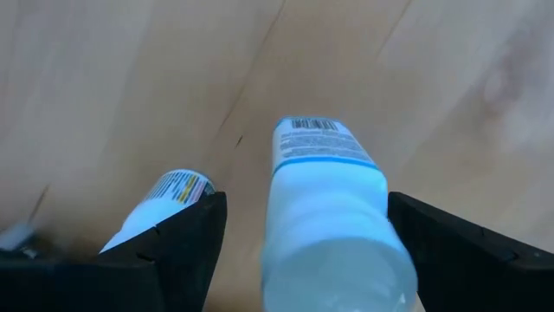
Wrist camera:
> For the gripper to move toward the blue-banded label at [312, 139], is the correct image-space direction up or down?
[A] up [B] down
[A]
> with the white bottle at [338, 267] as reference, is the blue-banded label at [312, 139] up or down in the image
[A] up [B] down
[A]
